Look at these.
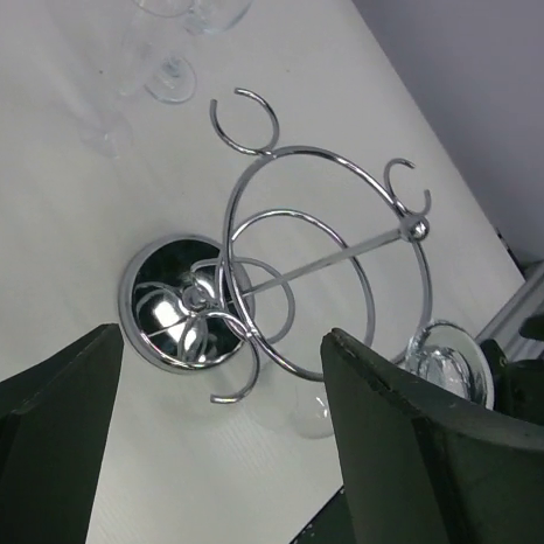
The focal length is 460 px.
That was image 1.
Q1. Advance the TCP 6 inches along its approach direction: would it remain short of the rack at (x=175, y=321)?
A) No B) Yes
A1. B) Yes

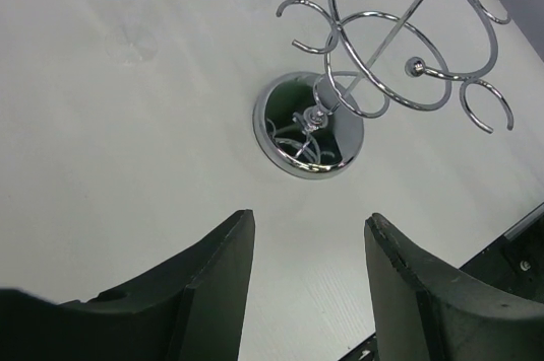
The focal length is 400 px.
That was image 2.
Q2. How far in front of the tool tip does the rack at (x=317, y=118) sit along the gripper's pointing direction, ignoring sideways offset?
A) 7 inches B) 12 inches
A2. B) 12 inches

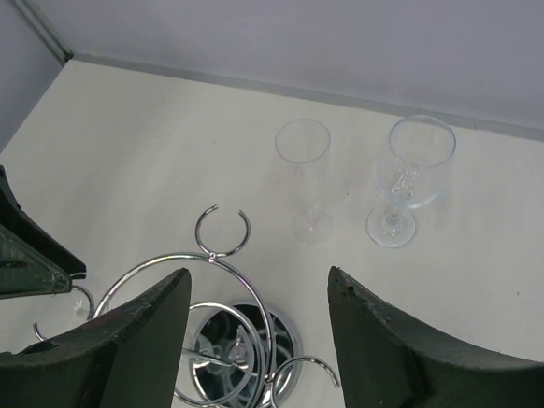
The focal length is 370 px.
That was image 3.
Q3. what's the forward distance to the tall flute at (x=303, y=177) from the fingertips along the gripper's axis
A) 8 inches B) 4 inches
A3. A) 8 inches

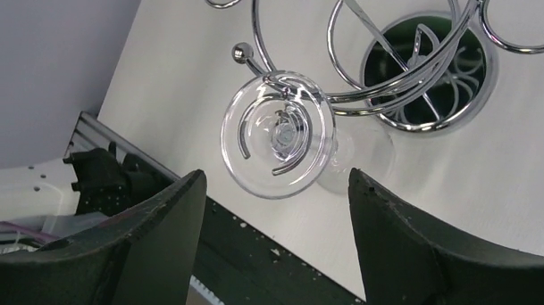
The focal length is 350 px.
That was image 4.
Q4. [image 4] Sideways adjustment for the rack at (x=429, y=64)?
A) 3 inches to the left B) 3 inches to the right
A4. B) 3 inches to the right

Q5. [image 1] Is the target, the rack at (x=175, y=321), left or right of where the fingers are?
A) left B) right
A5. A) left

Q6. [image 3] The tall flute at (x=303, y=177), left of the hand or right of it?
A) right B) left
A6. A) right

